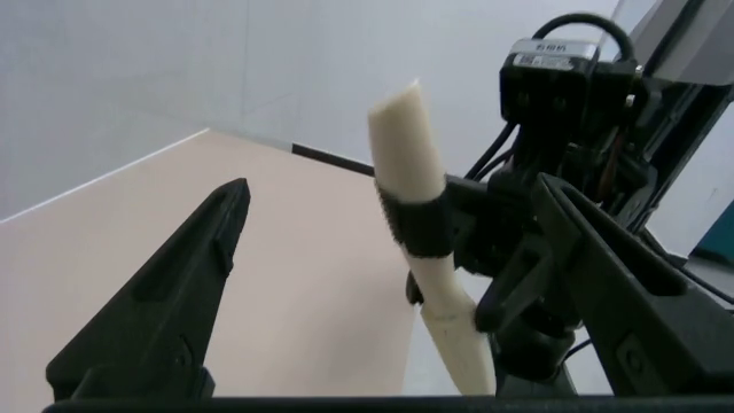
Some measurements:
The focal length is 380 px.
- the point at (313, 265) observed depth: 60.7 cm
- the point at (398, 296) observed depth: 58.7 cm
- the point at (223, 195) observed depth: 11.4 cm
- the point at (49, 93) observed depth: 56.5 cm
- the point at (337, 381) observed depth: 42.9 cm
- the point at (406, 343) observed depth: 50.4 cm
